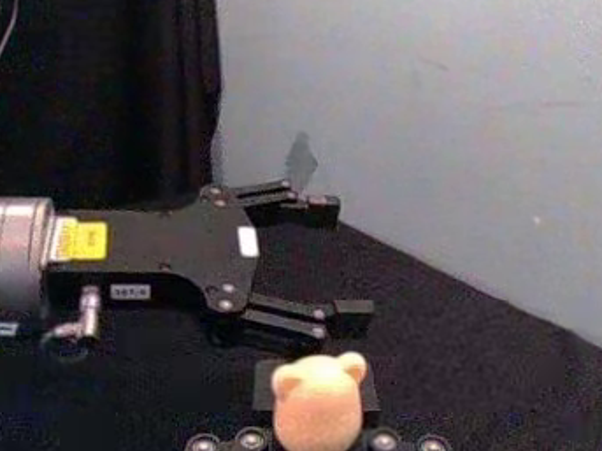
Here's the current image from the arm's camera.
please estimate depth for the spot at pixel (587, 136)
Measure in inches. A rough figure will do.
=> 19 in.
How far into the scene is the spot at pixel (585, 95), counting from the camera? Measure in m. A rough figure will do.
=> 0.48 m.
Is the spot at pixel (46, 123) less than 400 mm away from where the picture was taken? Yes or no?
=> No.
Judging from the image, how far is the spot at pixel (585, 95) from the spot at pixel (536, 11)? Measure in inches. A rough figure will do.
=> 3 in.
